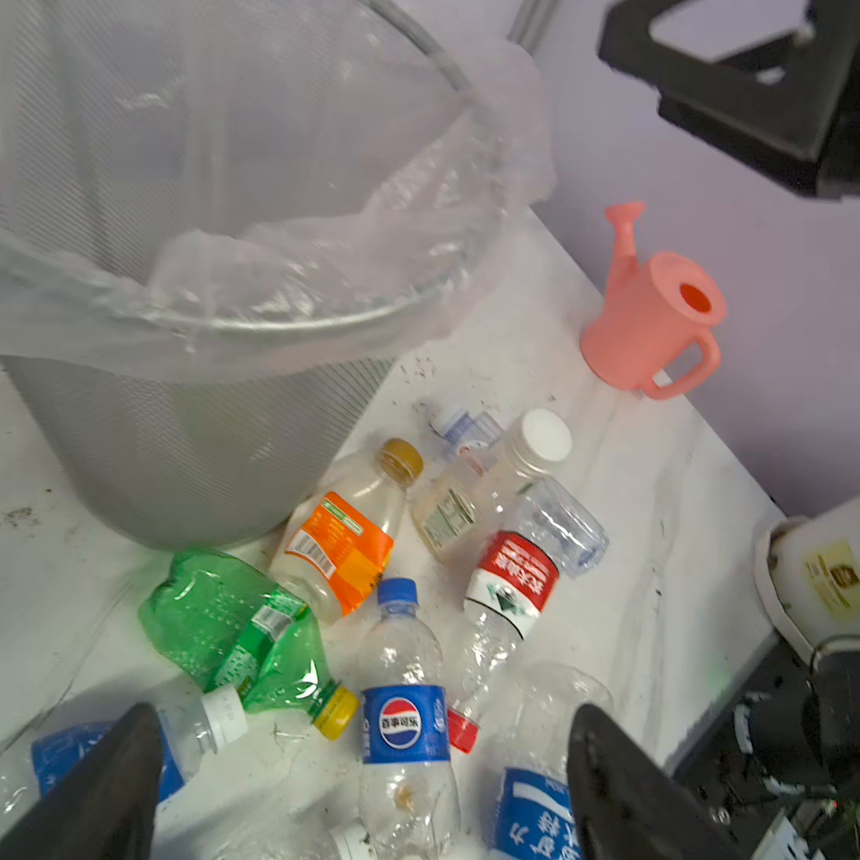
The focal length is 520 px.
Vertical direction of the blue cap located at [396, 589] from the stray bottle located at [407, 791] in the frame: up
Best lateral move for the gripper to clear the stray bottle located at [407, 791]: left.
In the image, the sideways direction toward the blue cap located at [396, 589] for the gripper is right.
